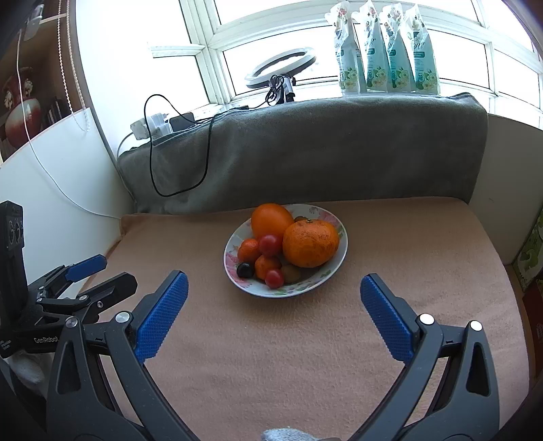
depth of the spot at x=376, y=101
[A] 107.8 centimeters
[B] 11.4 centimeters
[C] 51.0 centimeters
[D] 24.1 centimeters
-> D
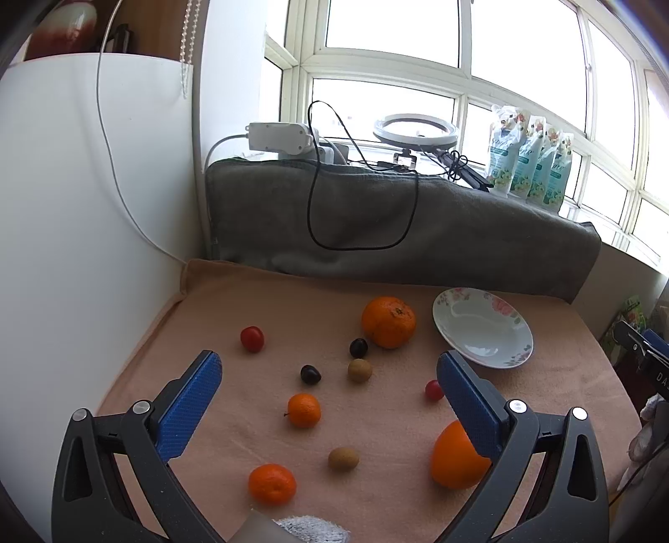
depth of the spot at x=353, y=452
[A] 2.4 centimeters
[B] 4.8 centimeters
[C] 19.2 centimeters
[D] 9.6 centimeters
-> C
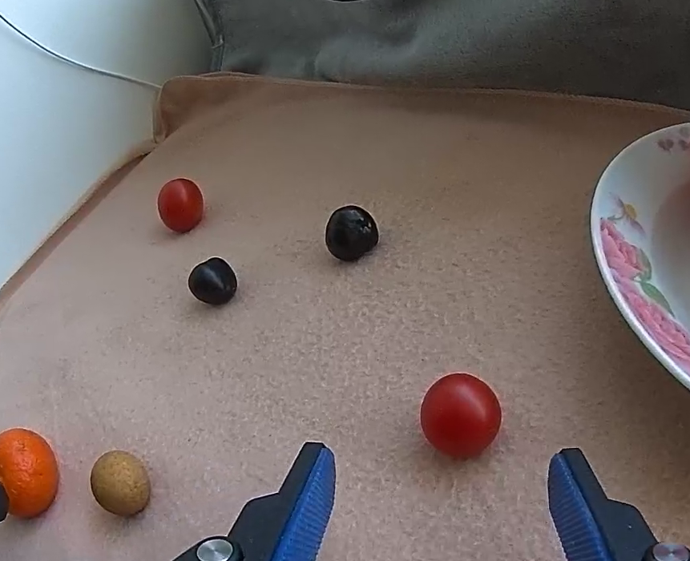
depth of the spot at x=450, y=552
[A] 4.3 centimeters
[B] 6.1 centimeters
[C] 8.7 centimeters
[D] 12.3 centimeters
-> D
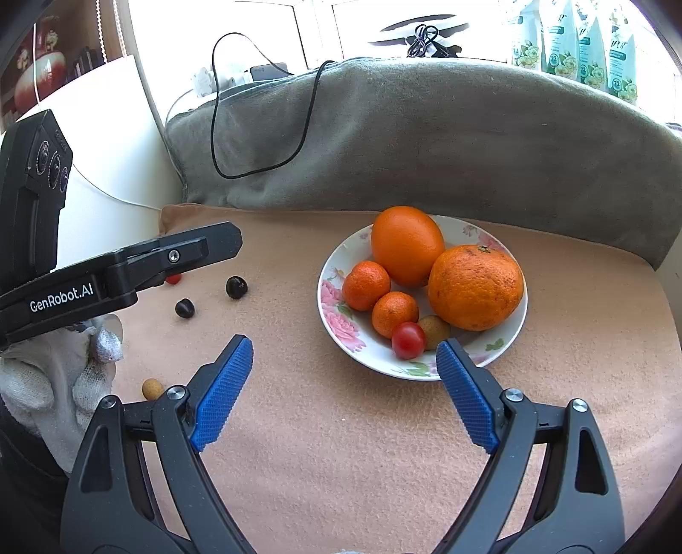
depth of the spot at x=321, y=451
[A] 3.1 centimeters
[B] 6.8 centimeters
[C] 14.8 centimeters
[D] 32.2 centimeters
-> C
